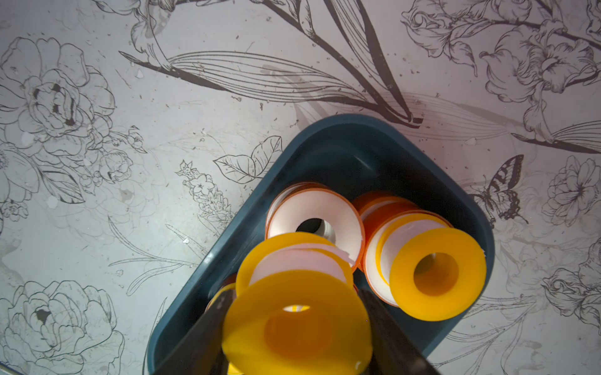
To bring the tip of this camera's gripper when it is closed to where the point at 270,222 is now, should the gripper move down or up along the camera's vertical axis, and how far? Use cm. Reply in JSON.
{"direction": "up", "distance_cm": 2.5}

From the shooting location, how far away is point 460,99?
19.4 centimetres

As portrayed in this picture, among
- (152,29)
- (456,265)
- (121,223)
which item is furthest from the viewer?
(121,223)

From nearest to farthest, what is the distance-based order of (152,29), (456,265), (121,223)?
(456,265)
(152,29)
(121,223)

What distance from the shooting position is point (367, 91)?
19.2 cm

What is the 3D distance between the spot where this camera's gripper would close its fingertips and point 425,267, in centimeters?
9.8

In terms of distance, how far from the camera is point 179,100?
0.631ft

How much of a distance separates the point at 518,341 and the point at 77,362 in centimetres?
47.7

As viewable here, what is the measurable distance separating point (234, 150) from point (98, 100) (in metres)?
0.130

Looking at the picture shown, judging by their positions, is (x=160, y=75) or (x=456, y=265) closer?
(x=456, y=265)

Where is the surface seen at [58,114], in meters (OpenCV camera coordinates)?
(-0.218, -0.059, 0.193)

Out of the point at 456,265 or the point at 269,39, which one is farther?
the point at 269,39

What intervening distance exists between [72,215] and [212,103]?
0.565 ft

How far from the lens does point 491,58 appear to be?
0.189 metres

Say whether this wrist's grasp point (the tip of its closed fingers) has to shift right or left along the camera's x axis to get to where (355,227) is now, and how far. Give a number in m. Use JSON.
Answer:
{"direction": "right", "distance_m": 0.043}

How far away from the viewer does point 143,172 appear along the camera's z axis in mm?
200

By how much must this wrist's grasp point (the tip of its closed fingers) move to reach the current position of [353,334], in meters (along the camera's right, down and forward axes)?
(0.019, -0.004, -0.026)

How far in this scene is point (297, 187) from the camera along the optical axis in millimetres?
167

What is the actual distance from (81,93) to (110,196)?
0.089 meters

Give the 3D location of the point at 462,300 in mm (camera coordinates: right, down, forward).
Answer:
(105, 68, 133)

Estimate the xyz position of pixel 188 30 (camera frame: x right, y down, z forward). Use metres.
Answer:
(-0.093, -0.126, 0.184)

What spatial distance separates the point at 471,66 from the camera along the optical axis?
0.190m

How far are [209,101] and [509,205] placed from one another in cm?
30.4

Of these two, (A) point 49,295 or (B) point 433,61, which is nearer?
(B) point 433,61

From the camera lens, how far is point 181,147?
198mm

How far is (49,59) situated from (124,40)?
69 mm

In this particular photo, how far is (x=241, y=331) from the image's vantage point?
0.067 m
